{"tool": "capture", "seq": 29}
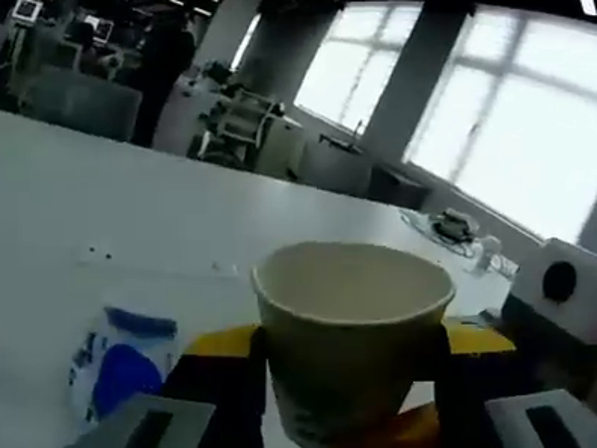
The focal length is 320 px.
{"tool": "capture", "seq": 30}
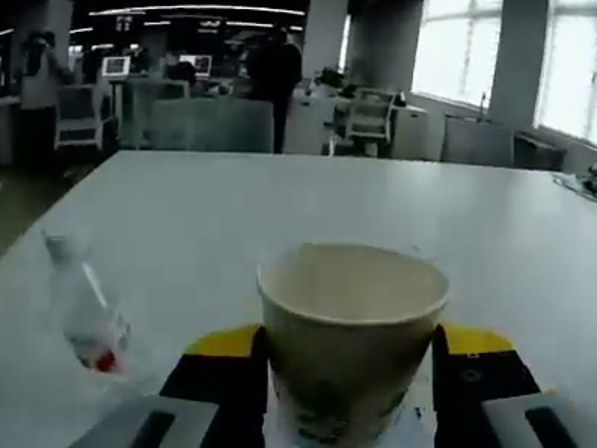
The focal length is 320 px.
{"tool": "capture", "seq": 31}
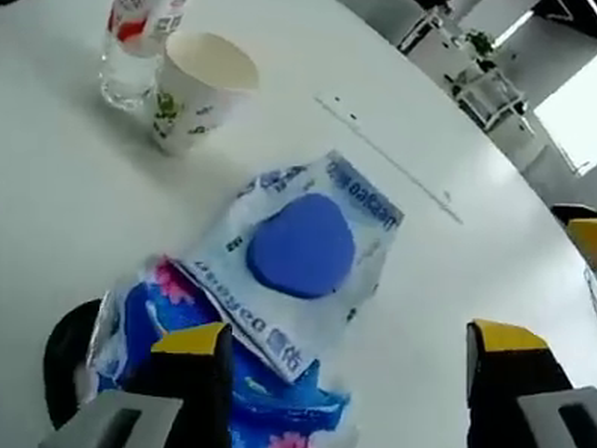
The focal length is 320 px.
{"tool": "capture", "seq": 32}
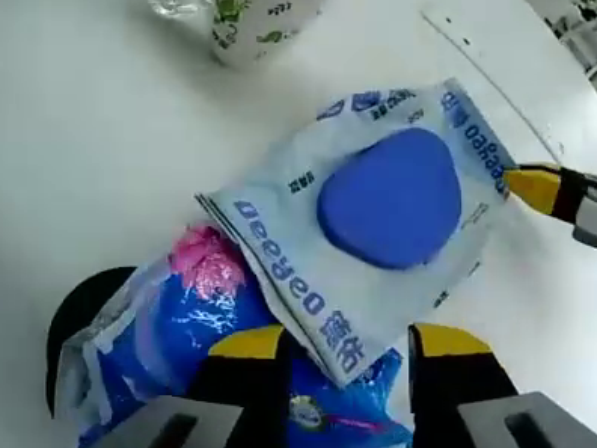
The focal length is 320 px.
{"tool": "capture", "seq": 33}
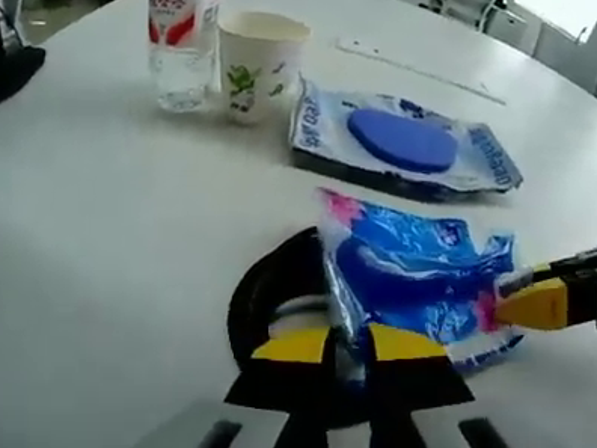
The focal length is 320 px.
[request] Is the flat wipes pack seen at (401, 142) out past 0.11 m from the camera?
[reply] Yes
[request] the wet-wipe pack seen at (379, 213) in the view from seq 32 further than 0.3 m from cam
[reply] No
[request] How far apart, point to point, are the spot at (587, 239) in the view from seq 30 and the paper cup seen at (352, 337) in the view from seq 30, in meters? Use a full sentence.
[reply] In the real scene, the spot at (587, 239) in the view from seq 30 and the paper cup seen at (352, 337) in the view from seq 30 are separated by 0.85 m, point to point.
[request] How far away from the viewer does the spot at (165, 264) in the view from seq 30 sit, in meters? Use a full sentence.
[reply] The spot at (165, 264) in the view from seq 30 appears at a camera distance of 0.43 m.
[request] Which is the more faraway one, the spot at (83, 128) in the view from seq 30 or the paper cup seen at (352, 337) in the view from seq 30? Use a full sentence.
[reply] Between the spot at (83, 128) in the view from seq 30 and the paper cup seen at (352, 337) in the view from seq 30, the more distant from the lens is the spot at (83, 128) in the view from seq 30.
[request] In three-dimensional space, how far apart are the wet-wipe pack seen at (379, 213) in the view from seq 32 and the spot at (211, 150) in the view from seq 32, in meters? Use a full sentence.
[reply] Measured point to point, the wet-wipe pack seen at (379, 213) in the view from seq 32 and the spot at (211, 150) in the view from seq 32 are 0.09 m apart.
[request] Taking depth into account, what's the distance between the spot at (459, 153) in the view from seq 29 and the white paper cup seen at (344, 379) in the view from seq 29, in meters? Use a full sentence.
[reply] The segment joining the spot at (459, 153) in the view from seq 29 and the white paper cup seen at (344, 379) in the view from seq 29 has a length of 2.66 m.
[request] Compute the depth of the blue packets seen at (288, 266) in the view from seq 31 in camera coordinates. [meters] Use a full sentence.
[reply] The range from the camera to the blue packets seen at (288, 266) in the view from seq 31 is 0.23 m.
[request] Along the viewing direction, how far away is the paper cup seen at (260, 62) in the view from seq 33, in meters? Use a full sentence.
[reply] The distance from the camera to the paper cup seen at (260, 62) in the view from seq 33 is 0.20 m.
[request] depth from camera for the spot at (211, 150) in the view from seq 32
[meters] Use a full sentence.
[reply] The range from the camera to the spot at (211, 150) in the view from seq 32 is 0.16 m.
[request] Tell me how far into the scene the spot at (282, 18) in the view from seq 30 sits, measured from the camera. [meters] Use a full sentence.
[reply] The camera's distance to the spot at (282, 18) in the view from seq 30 comes out to 4.72 m.
